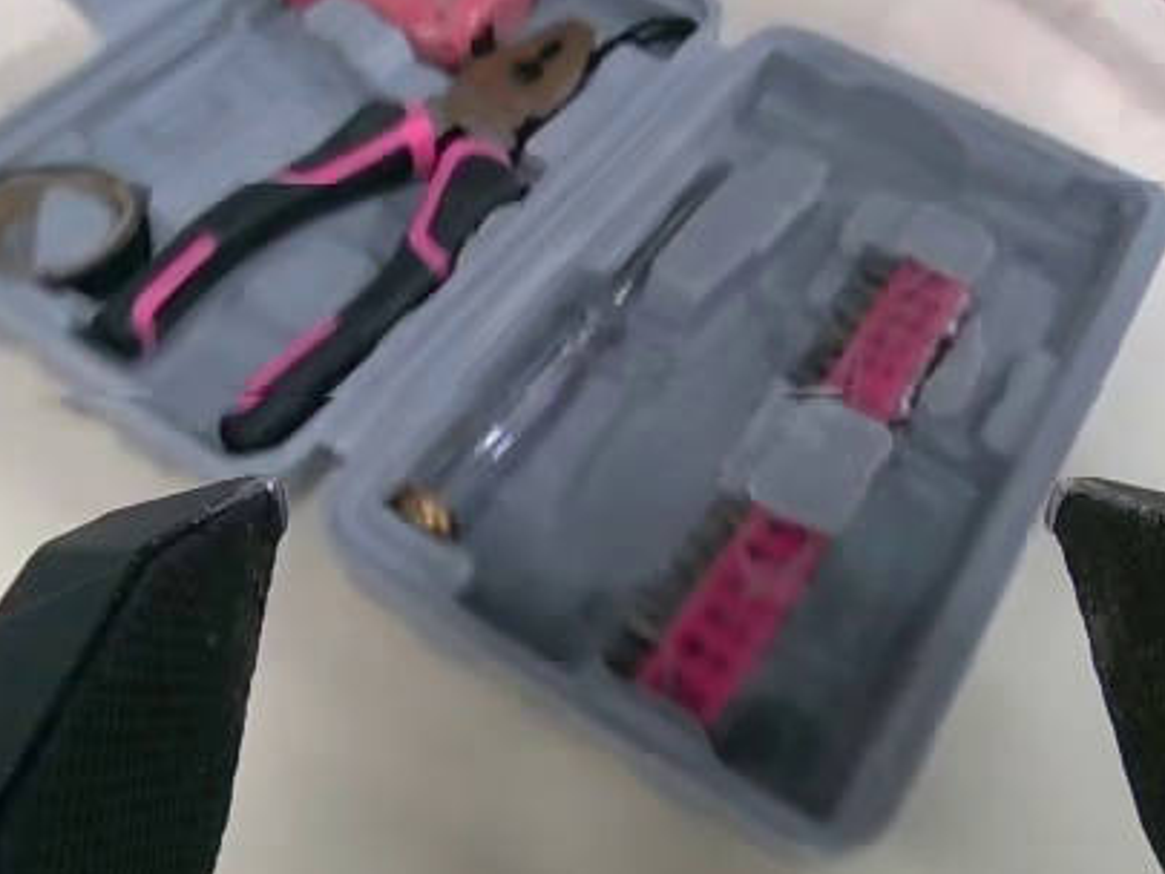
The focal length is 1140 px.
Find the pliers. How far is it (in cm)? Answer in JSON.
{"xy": [455, 142], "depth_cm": 27.6}
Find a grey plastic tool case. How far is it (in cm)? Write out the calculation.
Pixel: (211, 84)
Opposite edges: (53, 87), (1021, 543)
Apparent size = √((1021 − 53)² + (543 − 87)²) = 1070 px
Physical size ≈ 24.8 cm
Distance = focal length × physical size / apparent size = 1140 × 24.8 / 1070 = 26.4 cm
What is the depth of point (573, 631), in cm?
21.5
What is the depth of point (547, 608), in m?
0.218
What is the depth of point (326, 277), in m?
0.256
